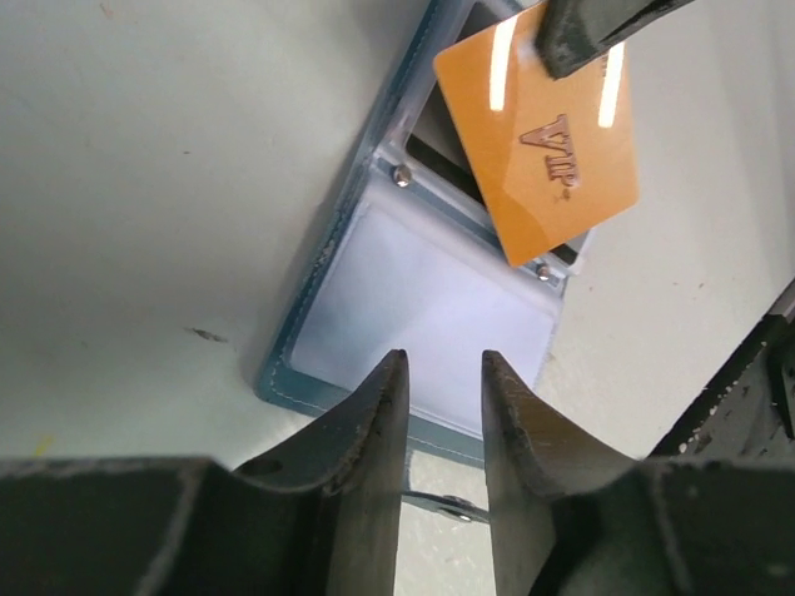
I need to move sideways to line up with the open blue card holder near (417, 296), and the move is 0.3 inches left.
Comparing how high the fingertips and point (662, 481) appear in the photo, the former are higher.
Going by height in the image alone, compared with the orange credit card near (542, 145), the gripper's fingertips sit lower.
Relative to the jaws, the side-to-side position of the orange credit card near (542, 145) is 1.2 inches right.
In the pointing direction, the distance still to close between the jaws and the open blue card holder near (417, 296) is 1.1 inches.
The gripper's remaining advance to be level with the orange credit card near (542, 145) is 2.4 inches.
